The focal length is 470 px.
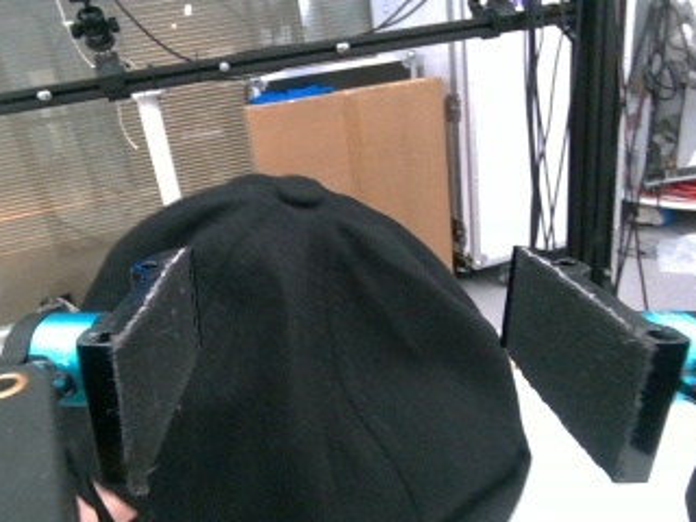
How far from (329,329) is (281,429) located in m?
0.03

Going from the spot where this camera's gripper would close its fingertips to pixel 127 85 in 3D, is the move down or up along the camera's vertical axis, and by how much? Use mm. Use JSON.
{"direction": "up", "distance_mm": 349}

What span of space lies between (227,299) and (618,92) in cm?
128.8

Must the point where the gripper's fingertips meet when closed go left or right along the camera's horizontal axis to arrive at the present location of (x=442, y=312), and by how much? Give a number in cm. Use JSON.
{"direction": "right", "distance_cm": 3.4}

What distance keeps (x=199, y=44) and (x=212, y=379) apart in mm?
2202

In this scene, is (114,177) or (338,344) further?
(114,177)

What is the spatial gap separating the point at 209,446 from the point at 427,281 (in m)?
0.09

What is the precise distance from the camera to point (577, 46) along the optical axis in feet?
3.76

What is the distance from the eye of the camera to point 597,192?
1.24m

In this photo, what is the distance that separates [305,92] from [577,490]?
159.1 centimetres

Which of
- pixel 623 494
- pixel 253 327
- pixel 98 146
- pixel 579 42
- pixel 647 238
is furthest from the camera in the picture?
pixel 647 238

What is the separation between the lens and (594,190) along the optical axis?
1.24 m

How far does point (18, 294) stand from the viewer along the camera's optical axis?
2119 millimetres

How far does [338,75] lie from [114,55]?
1.16 meters

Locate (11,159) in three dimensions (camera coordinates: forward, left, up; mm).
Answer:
(1942, 1486, 449)

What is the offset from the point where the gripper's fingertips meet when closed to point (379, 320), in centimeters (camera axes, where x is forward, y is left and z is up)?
(4.4, -1.2, -1.1)

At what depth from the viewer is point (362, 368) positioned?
151 millimetres

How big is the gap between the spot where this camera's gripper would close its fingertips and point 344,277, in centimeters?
4.1

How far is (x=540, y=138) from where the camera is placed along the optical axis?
1128 millimetres

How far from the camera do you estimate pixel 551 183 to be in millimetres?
1245

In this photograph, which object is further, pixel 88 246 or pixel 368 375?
pixel 88 246

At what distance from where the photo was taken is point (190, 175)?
2122mm

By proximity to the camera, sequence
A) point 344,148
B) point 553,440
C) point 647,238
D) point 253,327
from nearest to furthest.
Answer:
point 253,327 → point 553,440 → point 344,148 → point 647,238

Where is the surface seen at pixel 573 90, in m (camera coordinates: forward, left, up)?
(1.194, -0.540, 0.413)

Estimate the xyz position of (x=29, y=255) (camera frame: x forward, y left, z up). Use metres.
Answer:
(2.083, 1.503, 0.026)

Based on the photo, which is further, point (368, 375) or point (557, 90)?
point (557, 90)

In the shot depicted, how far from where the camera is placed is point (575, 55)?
1.16m
